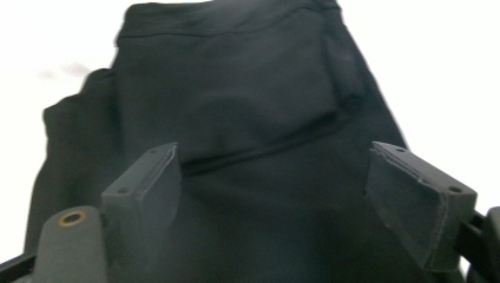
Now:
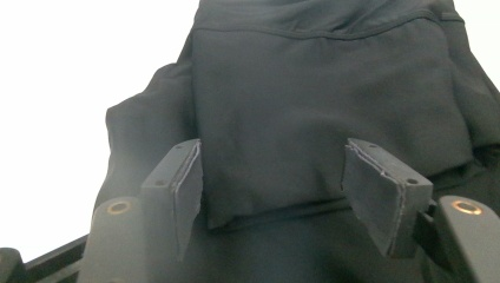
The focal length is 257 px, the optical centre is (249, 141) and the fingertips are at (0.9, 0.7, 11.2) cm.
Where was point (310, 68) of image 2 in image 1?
[219, 57]
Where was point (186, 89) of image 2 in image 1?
[113, 86]
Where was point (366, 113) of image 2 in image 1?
[263, 86]
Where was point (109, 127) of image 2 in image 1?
[45, 124]
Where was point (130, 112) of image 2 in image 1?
[64, 110]
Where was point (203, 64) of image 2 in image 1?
[127, 65]
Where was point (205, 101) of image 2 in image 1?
[129, 93]
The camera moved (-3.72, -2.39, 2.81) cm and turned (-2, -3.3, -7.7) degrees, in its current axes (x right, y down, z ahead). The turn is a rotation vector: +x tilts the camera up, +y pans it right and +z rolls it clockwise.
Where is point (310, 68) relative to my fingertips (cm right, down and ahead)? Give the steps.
Same point in image 1: (219, 57)
Lens distortion: small
With the camera's turn undone = (219, 57) rotated by (2, 3.3, 7.7) degrees = (246, 45)
Parallax in x = 246 − 310 = -64 px
Pixels from centre = 246 − 249 = -3 px
Depth = (focal length × move right − pixels from centre × move ahead) / parallax = (257 × (-3.72) − (-3) × 2.81) / (-64) = (-956.04 − (-8.43)) / (-64) = -947.61 / (-64) = 14.8 cm
Right of the camera = (x − centre x) × depth / focal length = (310 − 249) × 14.8 / 257 = 3.5 cm
Down from the camera = (y − centre y) × depth / focal length = (68 − 141) × 14.8 / 257 = -4.2 cm
Offset = (right, down, depth) − fingertips = (3.5, -4.2, 14.8) − (0.9, 0.7, 11.2) = (2.6, -4.9, 3.6) cm
Is that point where the fingertips would close? no
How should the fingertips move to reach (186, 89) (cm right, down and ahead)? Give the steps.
Same point in image 1: (113, 86)
Lens distortion: small
With the camera's turn undone = (113, 86) rotated by (2, 3.3, 7.7) degrees = (139, 62)
Parallax in x = 139 − 186 = -47 px
Pixels from centre = 139 − 249 = -110 px
Depth = (focal length × move right − pixels from centre × move ahead) / parallax = (257 × (-3.72) − (-110) × 2.81) / (-47) = (-956.04 − (-309.1)) / (-47) = -646.94 / (-47) = 13.8 cm
Right of the camera = (x − centre x) × depth / focal length = (186 − 249) × 13.8 / 257 = -3.4 cm
Down from the camera = (y − centre y) × depth / focal length = (89 − 141) × 13.8 / 257 = -2.8 cm
Offset = (right, down, depth) − fingertips = (-3.4, -2.8, 13.8) − (0.9, 0.7, 11.2) = (-4.3, -3.5, 2.6) cm
Is that point where the fingertips would close? no
